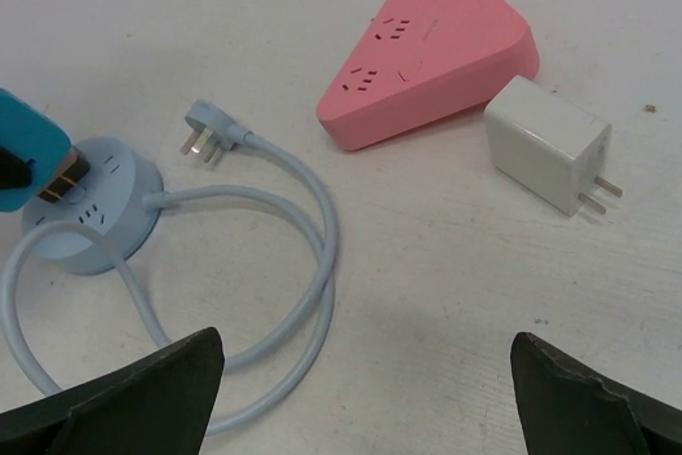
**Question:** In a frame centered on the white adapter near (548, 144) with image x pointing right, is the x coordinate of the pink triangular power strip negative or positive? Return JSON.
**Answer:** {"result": "negative"}

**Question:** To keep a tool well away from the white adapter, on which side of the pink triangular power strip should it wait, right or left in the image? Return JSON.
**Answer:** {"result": "left"}

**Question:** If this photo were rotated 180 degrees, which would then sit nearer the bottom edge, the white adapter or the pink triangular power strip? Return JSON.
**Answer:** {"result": "the pink triangular power strip"}

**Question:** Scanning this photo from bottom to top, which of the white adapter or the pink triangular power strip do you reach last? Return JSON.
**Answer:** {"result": "the pink triangular power strip"}

